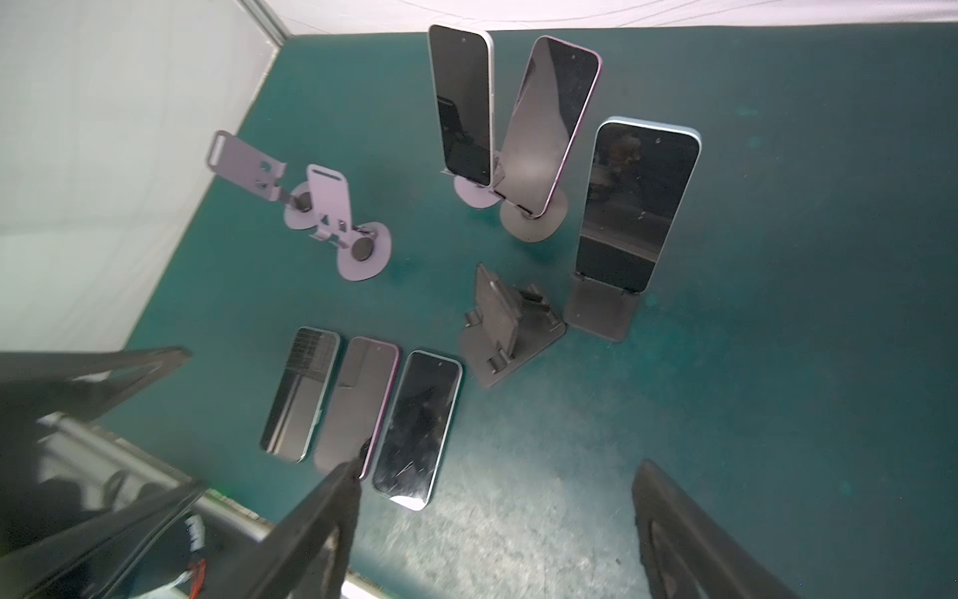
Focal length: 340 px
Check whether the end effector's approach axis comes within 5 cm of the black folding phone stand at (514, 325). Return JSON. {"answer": false}
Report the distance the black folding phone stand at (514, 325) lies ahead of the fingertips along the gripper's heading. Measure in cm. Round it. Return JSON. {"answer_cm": 17}
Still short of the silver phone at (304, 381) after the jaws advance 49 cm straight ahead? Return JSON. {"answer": false}
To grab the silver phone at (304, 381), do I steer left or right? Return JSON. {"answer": "left"}
